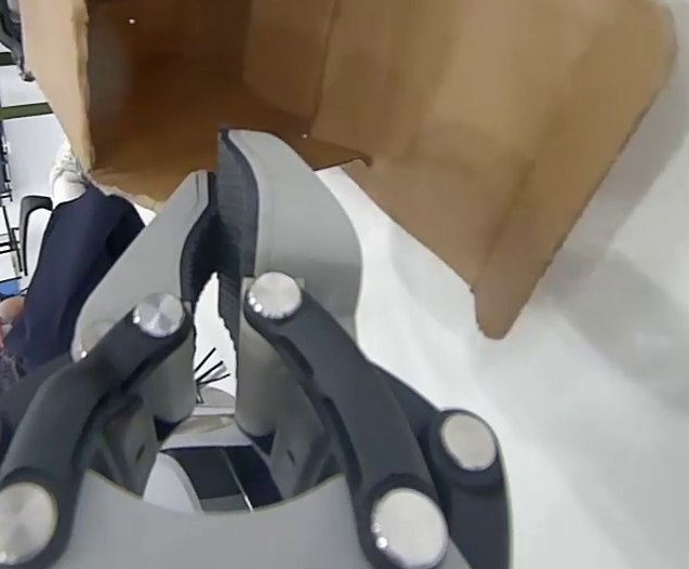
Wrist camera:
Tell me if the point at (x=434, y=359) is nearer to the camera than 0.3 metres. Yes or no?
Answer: Yes
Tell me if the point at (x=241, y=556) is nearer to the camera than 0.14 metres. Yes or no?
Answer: Yes
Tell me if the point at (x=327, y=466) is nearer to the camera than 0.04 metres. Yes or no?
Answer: No
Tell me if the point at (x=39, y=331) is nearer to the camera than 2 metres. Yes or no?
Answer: Yes
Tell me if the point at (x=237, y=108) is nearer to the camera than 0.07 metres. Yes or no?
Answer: No
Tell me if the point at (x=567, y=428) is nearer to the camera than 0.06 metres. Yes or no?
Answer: No
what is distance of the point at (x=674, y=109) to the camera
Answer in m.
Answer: ~0.093 metres
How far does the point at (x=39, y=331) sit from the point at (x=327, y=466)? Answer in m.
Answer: ~0.683 metres
